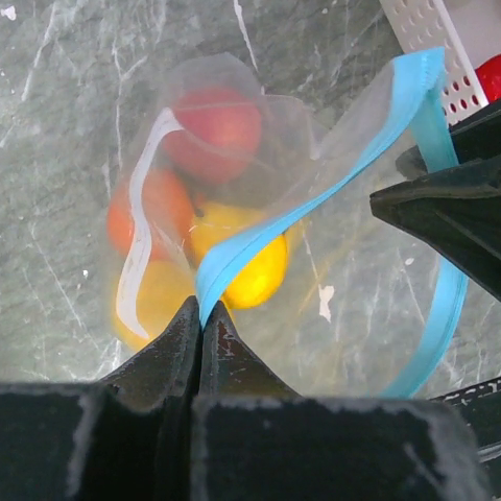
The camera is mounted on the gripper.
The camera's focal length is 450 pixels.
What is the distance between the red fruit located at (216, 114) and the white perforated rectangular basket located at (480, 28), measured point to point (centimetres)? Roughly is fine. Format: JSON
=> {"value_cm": 24}
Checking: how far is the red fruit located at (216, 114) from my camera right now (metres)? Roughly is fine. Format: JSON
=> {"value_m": 0.37}
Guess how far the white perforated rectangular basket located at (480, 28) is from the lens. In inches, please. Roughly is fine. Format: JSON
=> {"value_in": 15}
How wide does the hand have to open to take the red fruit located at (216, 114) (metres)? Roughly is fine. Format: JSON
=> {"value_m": 0.08}
